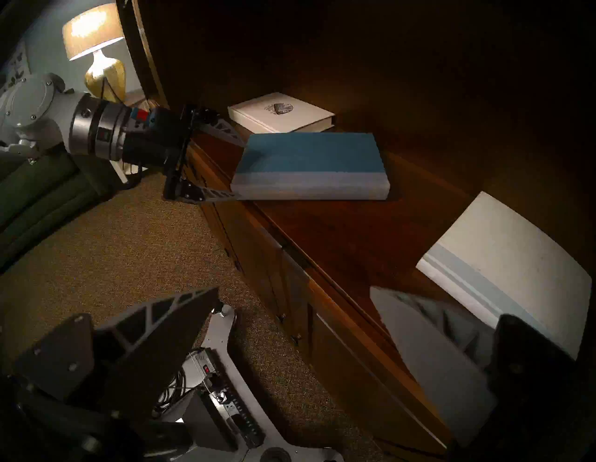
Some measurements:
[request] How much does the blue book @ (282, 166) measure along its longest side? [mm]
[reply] 238 millimeters
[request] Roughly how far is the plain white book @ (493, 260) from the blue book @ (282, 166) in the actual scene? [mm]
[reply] 319 millimeters
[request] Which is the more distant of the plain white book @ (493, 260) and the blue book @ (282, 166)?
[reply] The blue book
